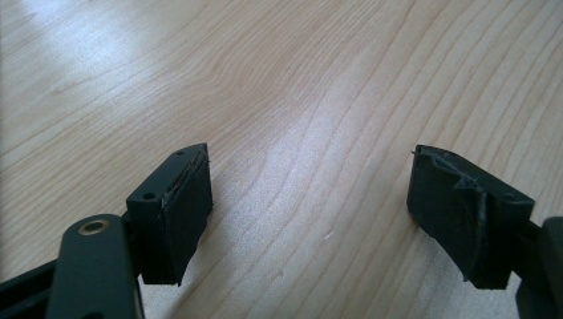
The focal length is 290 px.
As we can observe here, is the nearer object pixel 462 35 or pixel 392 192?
pixel 392 192

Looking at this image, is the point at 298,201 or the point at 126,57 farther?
the point at 126,57

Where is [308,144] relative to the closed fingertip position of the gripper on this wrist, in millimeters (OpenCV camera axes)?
(1, -8, 3)

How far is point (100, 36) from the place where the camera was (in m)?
0.14

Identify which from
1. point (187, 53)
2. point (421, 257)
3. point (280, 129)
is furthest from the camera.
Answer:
point (187, 53)

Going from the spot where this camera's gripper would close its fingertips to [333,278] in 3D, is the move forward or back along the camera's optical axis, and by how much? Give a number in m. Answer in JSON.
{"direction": "back", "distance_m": 0.019}

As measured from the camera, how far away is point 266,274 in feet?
0.30

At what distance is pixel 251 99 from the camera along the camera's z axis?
0.411ft

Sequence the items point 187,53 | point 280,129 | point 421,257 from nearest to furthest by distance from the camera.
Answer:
point 421,257, point 280,129, point 187,53

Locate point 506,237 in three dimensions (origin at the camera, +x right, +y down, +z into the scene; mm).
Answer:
(48, 16, 61)

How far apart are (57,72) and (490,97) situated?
0.645 feet

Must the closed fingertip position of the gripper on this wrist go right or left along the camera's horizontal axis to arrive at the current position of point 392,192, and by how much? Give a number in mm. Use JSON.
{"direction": "right", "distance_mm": 31}

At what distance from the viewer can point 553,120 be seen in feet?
0.39

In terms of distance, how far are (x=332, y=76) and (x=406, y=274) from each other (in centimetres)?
8.6

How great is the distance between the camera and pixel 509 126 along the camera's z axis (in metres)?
0.12

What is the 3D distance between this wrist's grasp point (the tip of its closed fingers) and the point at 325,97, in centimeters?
3.3

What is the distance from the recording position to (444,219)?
0.246 feet

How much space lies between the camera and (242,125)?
0.12m

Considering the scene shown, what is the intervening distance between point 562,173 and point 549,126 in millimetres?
21

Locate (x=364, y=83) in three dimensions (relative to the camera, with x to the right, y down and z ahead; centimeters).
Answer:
(3.7, -3.4, 12.9)

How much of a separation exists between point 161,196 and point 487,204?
72 millimetres

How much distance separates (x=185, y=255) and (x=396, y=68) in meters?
0.12

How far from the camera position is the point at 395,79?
5.11 inches

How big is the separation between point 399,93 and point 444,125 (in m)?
0.02

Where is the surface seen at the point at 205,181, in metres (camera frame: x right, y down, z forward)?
(-0.023, 0.007, 0.087)

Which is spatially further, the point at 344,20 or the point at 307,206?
the point at 344,20

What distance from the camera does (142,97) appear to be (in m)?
0.13
